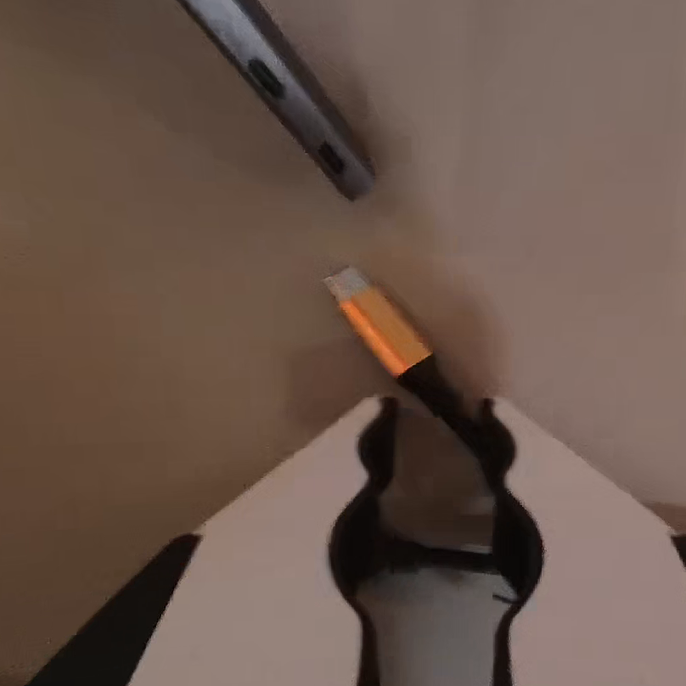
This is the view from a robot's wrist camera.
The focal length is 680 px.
- Determine the distance from the spot at (78,27) to the orange USB-C plug @ (384,325). (in m)
- The vector from the spot at (78,27) to the orange USB-C plug @ (384,325) has a length of 0.099 m.
- From the camera, how far is the orange USB-C plug @ (384,325)? (in m)
- Measured from the camera, the orange USB-C plug @ (384,325) is 0.151 m away.
- Could you estimate how far the spot at (379,608) is from the camera? (in m)
- From where the picture was taken, the spot at (379,608) is about 0.148 m away.
- I'd like the distance from the camera to the spot at (309,143). (in m)
- Measured from the camera, the spot at (309,143) is 0.147 m away.
- Is the spot at (399,137) less than 0.3 m from the camera?
- yes
